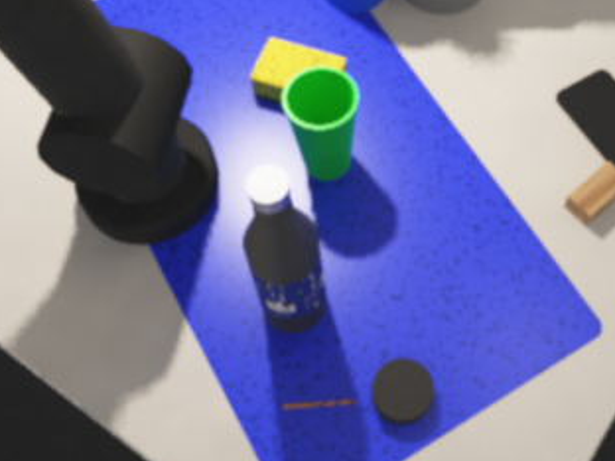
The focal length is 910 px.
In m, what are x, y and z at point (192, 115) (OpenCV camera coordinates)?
(-0.119, -0.120, 0.963)

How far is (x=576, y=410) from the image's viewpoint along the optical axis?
0.80 meters

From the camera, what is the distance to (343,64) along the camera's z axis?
93.7 centimetres

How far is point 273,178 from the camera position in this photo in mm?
659

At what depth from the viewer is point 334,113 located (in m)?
0.89

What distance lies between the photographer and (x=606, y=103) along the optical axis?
92.4cm

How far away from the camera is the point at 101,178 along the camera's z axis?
0.81 metres

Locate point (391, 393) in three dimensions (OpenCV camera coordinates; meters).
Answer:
(0.073, 0.140, 0.804)

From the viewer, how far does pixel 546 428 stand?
79.6 cm

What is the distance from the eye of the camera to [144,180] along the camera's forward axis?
0.80 metres

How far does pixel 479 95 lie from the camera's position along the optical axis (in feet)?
3.11
